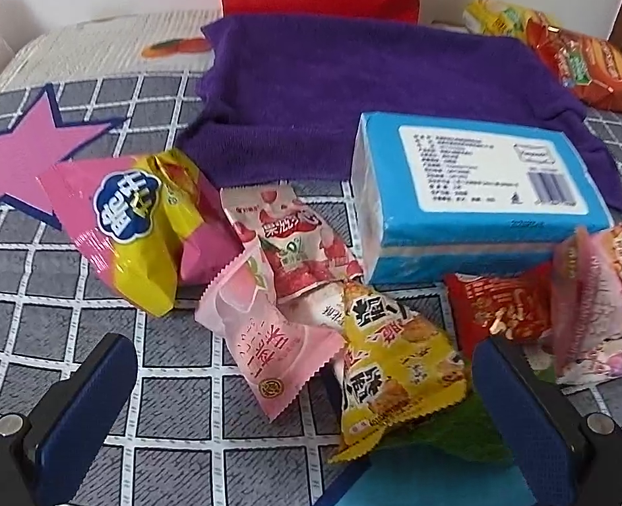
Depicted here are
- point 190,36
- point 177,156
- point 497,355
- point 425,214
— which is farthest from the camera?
point 190,36

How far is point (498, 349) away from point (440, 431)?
0.072m

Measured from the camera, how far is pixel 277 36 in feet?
1.188

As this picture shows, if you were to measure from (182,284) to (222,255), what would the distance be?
28 mm

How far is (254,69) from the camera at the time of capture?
0.333 metres

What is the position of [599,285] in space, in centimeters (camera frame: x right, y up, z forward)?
(14.4, -1.9, 16.5)

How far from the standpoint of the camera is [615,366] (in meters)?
0.185

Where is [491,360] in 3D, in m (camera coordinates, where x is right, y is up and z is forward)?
(0.048, -0.029, 0.097)

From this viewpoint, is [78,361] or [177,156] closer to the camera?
[78,361]

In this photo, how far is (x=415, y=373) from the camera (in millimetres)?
146

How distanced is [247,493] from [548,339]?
0.176 m

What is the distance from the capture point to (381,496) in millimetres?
158

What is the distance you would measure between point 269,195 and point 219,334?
0.089 metres

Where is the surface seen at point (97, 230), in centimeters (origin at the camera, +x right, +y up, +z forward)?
(-10.4, 0.9, 17.9)

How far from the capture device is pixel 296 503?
155mm

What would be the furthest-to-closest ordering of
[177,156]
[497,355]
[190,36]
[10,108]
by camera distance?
[190,36]
[10,108]
[177,156]
[497,355]

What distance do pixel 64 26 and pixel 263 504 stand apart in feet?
1.977

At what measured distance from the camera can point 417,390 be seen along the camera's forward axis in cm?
14.3

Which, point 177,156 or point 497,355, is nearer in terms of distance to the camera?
point 497,355

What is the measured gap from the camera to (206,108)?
241 millimetres

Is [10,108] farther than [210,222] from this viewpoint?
Yes

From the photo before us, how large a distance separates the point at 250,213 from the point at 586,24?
0.714 metres

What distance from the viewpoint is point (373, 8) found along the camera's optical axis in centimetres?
38.5
